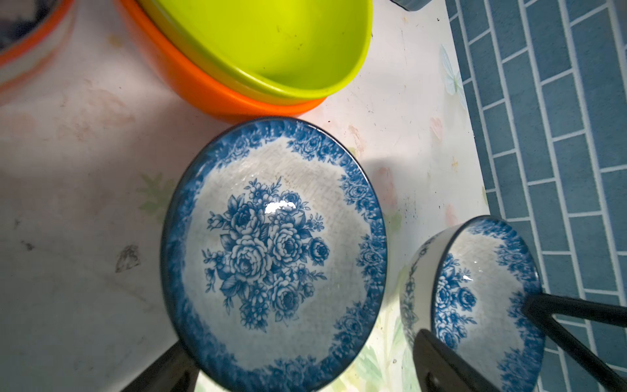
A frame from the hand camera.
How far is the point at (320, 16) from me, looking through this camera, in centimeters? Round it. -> about 13 centimeters
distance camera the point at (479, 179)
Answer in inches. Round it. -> about 16 inches
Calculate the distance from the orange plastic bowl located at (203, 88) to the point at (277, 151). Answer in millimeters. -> about 39 millimeters
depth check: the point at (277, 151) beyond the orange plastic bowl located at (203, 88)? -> yep
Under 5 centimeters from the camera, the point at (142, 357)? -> nope
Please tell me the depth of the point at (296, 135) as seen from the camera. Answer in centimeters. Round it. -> about 11 centimeters
